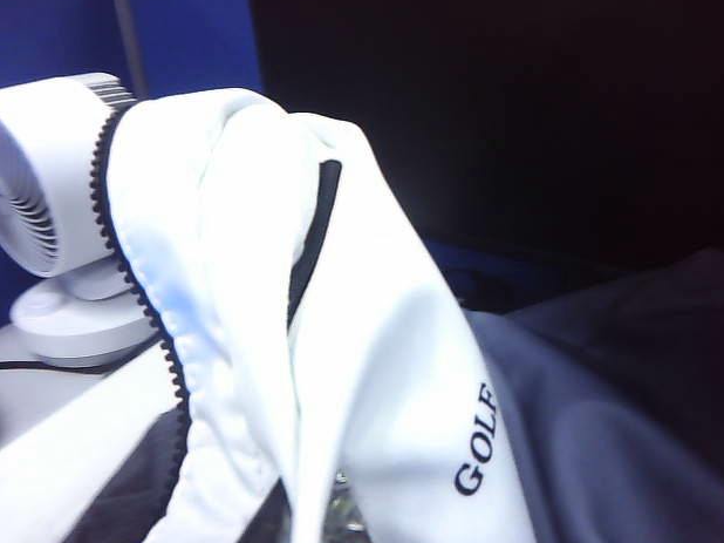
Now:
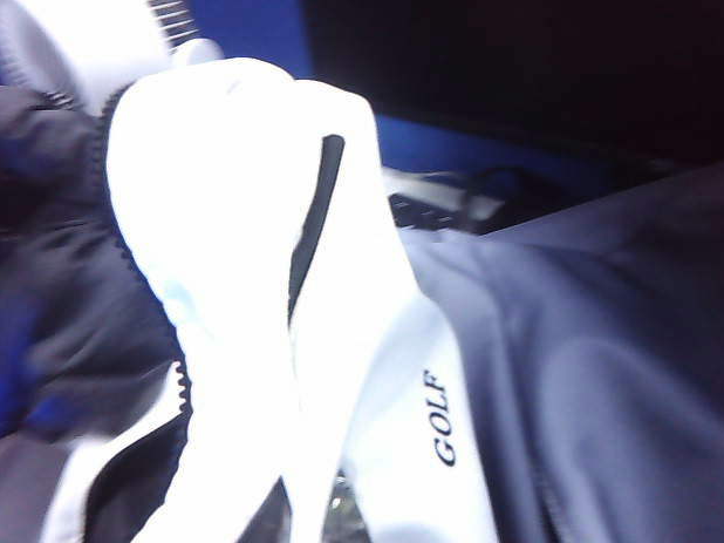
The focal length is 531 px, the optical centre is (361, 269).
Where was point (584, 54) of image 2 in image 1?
[532, 170]
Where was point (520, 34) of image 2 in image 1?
[475, 153]
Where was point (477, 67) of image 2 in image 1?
[436, 180]
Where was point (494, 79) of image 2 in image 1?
[453, 190]
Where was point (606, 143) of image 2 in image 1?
[558, 247]
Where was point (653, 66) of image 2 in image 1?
[594, 180]
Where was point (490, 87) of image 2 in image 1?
[449, 197]
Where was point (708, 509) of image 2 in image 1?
out of view
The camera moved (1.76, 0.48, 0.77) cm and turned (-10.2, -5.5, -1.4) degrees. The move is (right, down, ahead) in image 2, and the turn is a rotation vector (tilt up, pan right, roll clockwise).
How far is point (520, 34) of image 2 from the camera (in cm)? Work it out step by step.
Match in image 1: (475, 153)
Lens distortion: small
With the camera's turn undone = (475, 153) rotated by (10.2, 5.5, 1.4) degrees = (542, 48)
Disparity in x = 542 - 520 = 22 px
Pixels from centre = 542 - 361 = 181 px
Depth = (focal length · move right - pixels from centre · move ahead) / disparity = (531 · 1.76 - 181 · 0.77) / 22 = (934.56 - 139.37) / 22 = 795.19 / 22 = 36.1 cm
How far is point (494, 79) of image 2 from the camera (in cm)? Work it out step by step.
Match in image 1: (453, 190)
Lens distortion: small
With the camera's turn undone = (453, 190) rotated by (10.2, 5.5, 1.4) degrees = (515, 90)
Disparity in x = 515 - 494 = 21 px
Pixels from centre = 515 - 361 = 154 px
Depth = (focal length · move right - pixels from centre · move ahead) / disparity = (531 · 1.76 - 154 · 0.77) / 21 = (934.56 - 118.58) / 21 = 815.98 / 21 = 38.9 cm
